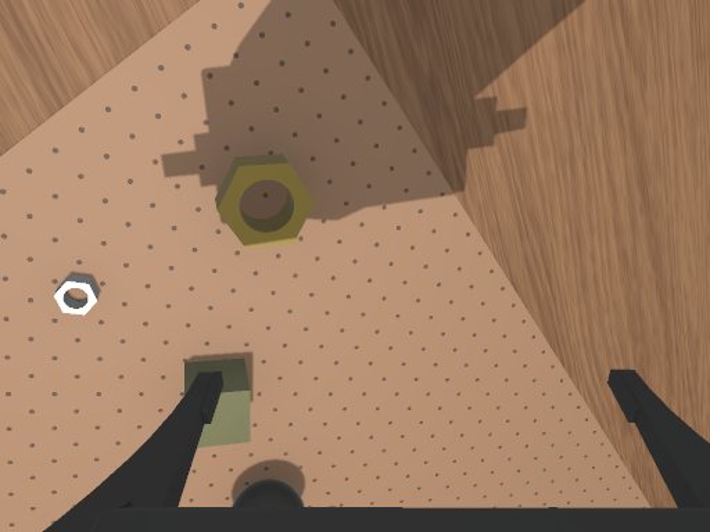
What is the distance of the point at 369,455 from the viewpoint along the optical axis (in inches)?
14.41

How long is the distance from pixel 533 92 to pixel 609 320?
0.160 metres

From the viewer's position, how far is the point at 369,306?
32.7 cm

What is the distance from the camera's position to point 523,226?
336 millimetres

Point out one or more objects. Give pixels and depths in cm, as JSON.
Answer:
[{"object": "nut", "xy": [275, 225], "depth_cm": 28.2}, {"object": "block", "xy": [229, 405], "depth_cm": 29.1}]

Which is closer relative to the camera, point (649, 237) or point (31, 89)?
point (31, 89)

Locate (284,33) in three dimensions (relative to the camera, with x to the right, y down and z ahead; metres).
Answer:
(-0.031, -0.103, 0.263)

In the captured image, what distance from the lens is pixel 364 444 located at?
36.2 centimetres

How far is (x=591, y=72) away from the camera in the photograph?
1.023 feet

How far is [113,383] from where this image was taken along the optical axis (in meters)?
0.304

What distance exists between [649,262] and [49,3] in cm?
34.9

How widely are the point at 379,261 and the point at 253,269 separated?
6.7cm

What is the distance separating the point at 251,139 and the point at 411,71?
8.3 cm

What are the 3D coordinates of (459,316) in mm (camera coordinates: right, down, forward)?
(61, 29, 345)

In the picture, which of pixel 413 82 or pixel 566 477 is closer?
pixel 413 82

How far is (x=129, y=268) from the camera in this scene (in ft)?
0.932

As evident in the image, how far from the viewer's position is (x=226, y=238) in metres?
0.291

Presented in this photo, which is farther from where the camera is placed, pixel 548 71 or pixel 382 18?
pixel 548 71
